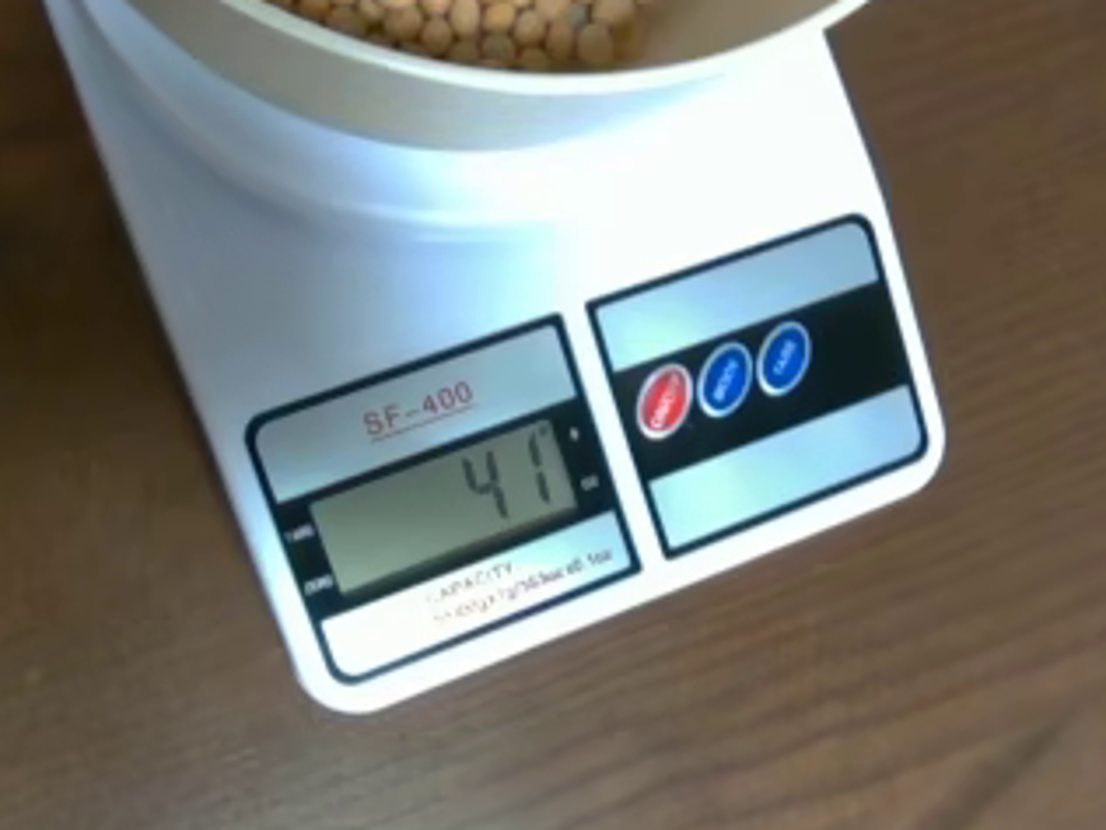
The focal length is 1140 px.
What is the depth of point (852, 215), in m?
0.24
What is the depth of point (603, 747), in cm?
24.8
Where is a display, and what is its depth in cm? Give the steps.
Position in the image: (481, 492)
Opposite edges: (327, 549), (560, 463)
Apparent span = sqrt((560 - 327)**2 + (549 - 463)**2) = 248 px
Actual span ~ 5.0 cm
Distance = focal length * actual span / apparent span = 1140 * 5.0 / 248 = 23.0 cm
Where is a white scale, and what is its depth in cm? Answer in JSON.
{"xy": [558, 355], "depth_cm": 22.8}
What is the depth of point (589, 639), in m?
0.25
